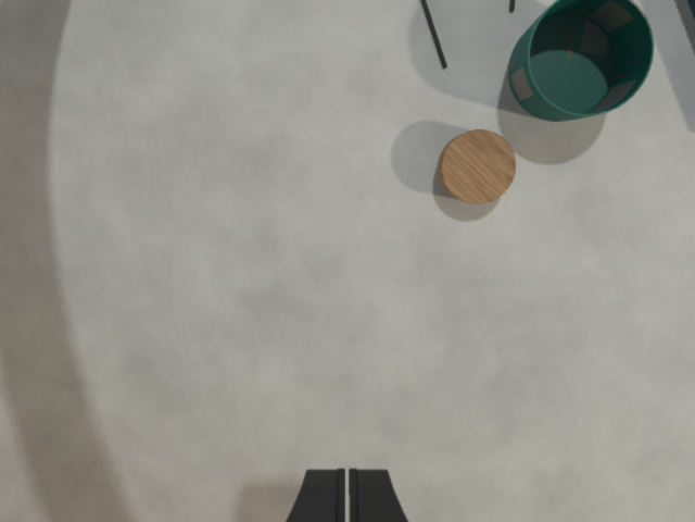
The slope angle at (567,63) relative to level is 0 degrees.
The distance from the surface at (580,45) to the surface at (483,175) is 0.119 meters.
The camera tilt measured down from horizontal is 80 degrees.
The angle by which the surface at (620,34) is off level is 89 degrees.
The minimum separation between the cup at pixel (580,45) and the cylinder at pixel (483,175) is 0.029 meters.
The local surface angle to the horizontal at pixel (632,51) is 89 degrees.
